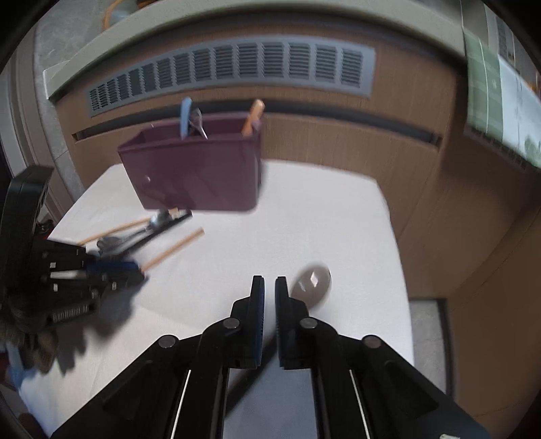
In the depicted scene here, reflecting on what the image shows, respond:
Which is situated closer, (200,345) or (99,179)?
(200,345)

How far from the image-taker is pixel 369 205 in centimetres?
28.0

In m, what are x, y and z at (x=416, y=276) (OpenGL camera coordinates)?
(0.439, -0.142, -0.496)

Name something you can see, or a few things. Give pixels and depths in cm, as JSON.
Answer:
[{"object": "grey vent", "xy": [237, 68], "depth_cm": 24.2}]

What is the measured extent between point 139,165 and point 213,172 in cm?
10.3

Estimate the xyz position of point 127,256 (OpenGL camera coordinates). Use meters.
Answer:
(-0.178, -0.035, -0.217)

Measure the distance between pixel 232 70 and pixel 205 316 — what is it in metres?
0.33

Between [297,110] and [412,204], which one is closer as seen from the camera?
[297,110]

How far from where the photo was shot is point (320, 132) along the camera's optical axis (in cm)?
29.9

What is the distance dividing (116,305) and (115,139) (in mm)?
399

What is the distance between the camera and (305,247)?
229 mm

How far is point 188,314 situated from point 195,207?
145 mm

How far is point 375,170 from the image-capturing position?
1.052 ft

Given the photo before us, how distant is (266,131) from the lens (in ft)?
1.04

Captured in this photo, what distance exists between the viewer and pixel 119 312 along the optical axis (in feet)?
0.54

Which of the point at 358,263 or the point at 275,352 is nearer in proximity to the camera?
the point at 275,352

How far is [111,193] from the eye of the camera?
31.5 centimetres

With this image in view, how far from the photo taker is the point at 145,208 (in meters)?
0.27
